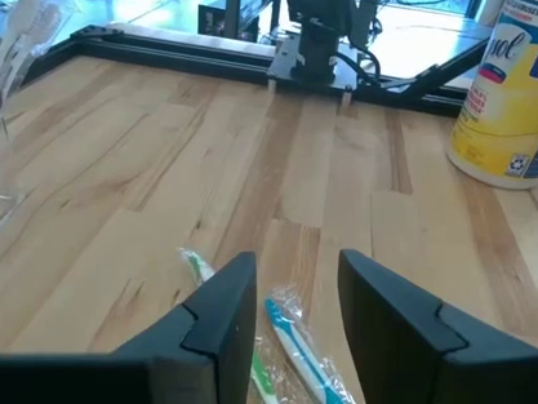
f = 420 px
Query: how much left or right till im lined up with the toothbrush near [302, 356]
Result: right by 1.4 centimeters
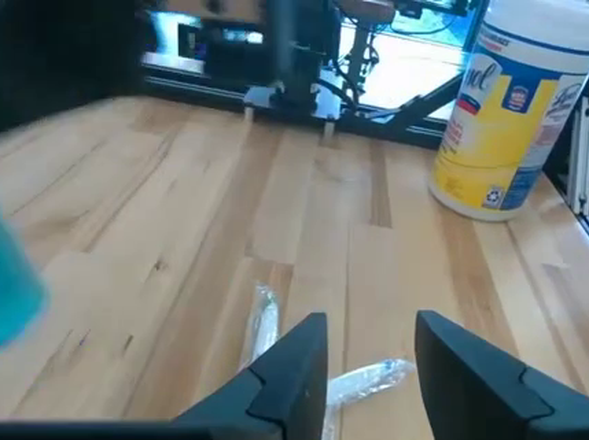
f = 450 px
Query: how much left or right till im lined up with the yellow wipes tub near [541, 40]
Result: right by 16.0 centimeters
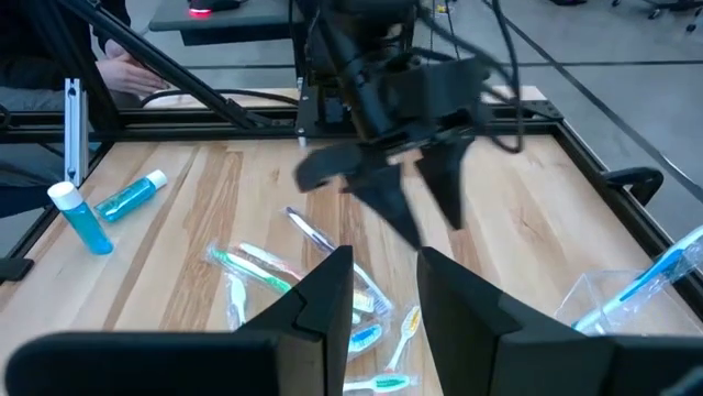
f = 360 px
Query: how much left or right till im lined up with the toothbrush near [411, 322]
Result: right by 4.8 centimeters
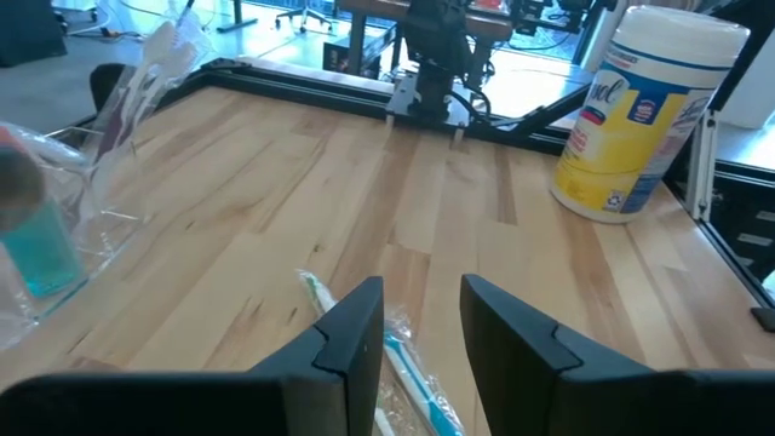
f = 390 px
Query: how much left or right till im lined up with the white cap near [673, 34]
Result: right by 23.7 centimeters
